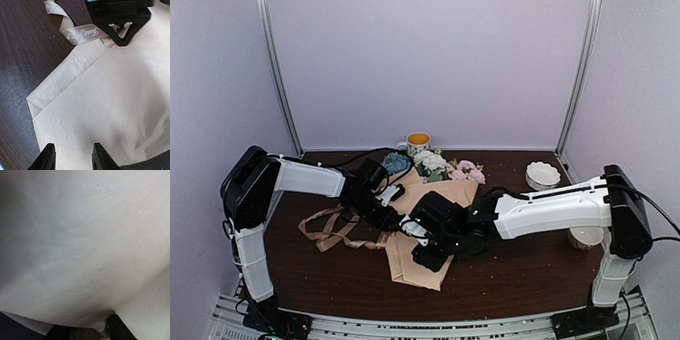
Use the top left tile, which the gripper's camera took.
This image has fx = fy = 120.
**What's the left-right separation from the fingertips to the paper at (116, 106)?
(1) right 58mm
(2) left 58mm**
(1)

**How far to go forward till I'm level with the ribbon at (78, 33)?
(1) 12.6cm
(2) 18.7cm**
(1)

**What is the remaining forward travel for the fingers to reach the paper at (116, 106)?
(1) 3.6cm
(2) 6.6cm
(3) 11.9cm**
(2)

